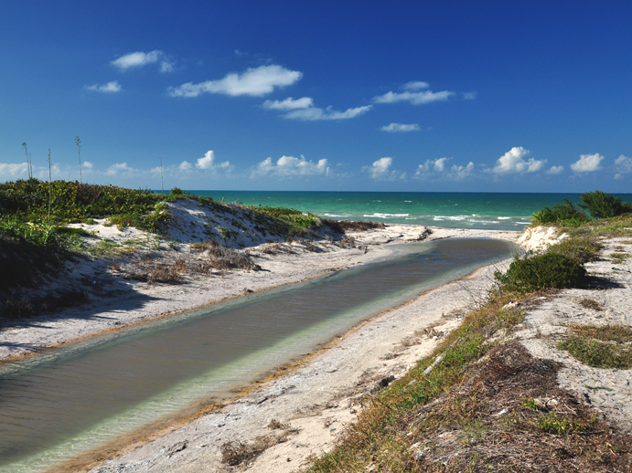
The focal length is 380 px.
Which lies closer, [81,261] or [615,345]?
[615,345]

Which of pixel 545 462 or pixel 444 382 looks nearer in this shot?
pixel 545 462

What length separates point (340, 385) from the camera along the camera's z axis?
7.90 m

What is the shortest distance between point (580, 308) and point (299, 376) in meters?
6.82

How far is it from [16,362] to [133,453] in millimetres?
5366

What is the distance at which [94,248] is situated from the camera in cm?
1787

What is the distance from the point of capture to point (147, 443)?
20.4 ft

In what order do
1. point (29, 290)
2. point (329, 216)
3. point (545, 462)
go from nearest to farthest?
point (545, 462) < point (29, 290) < point (329, 216)

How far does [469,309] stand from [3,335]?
13.5m

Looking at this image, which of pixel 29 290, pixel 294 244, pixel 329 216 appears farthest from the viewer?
pixel 329 216

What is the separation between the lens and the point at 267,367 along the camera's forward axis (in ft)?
31.0

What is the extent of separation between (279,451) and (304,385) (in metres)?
2.63

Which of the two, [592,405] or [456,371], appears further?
[456,371]

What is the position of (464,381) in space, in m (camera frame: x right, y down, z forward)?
(2.20, 2.16, 5.72)

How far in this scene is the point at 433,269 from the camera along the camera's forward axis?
24.1m

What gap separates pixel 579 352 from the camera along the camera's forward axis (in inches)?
251

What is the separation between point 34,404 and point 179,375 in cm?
282

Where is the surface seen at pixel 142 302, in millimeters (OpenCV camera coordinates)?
(-6606, 2524, 14155)

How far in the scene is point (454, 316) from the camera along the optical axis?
12262 mm

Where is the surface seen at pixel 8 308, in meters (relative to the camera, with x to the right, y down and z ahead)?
(-9.54, 2.23, 11.41)

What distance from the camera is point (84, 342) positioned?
1050 centimetres

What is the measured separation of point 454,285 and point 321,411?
44.0 feet

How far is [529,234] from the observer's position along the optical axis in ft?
122
